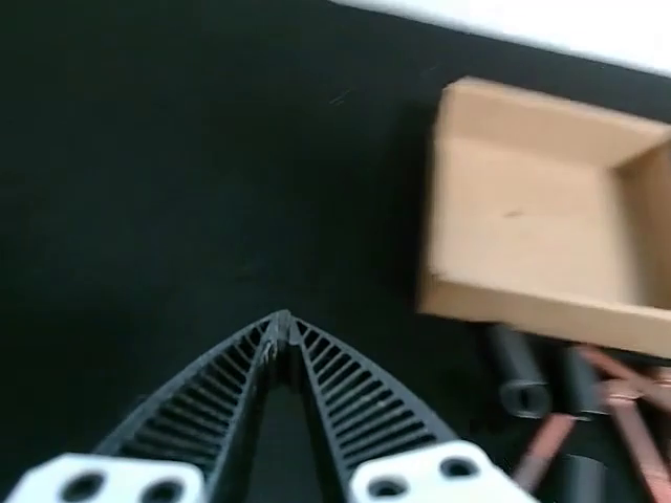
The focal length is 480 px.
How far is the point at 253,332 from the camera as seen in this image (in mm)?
116

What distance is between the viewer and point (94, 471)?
7.2cm

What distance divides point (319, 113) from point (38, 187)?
0.176 meters

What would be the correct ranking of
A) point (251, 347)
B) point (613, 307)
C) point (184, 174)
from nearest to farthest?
point (251, 347), point (613, 307), point (184, 174)

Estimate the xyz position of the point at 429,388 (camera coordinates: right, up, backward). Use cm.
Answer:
(5.0, -6.9, -22.9)

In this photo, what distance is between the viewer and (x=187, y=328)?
9.08 inches

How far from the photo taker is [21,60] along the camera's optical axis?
31.8 centimetres

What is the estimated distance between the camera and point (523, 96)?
0.291 meters

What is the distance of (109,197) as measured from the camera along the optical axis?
26.7 cm

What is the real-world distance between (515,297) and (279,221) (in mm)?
129

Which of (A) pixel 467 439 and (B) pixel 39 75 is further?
(B) pixel 39 75

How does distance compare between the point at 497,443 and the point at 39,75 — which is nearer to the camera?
the point at 497,443

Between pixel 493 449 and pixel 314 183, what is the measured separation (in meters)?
0.170

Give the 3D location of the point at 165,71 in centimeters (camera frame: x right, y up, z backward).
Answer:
(-10.7, 11.7, -32.4)

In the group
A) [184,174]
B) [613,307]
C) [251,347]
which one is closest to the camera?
[251,347]

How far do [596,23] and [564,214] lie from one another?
194mm

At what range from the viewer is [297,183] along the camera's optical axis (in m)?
0.288

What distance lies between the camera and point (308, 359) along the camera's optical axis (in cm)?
10.5

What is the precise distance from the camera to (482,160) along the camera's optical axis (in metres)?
0.314

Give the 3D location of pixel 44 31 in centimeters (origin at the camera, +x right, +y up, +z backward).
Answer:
(-19.6, 14.9, -33.4)

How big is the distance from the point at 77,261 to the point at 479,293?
7.82 inches

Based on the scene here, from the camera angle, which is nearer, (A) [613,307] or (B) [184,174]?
(A) [613,307]

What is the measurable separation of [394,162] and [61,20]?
10.23 inches
